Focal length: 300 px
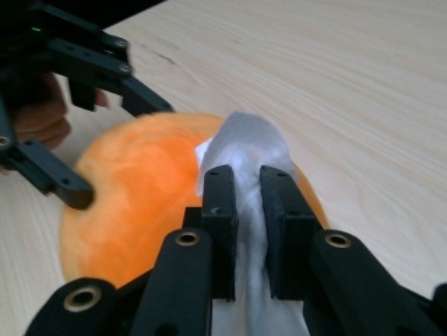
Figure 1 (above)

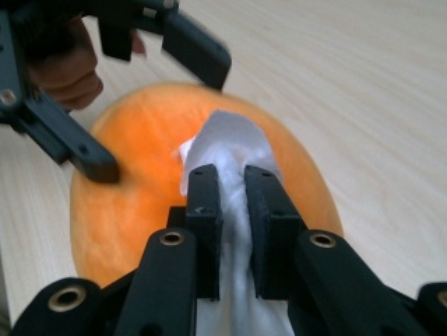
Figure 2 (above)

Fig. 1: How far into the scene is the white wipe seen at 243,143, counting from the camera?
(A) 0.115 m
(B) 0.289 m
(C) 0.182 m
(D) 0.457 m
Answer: A
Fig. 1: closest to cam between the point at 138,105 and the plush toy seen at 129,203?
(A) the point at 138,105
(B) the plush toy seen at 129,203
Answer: B
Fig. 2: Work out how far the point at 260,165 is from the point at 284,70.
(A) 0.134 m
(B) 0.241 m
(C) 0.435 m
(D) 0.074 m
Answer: B
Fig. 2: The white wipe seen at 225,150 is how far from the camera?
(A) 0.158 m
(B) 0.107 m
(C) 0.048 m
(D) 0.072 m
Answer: B
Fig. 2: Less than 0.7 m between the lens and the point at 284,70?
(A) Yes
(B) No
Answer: A
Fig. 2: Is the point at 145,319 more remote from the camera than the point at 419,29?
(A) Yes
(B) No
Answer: B
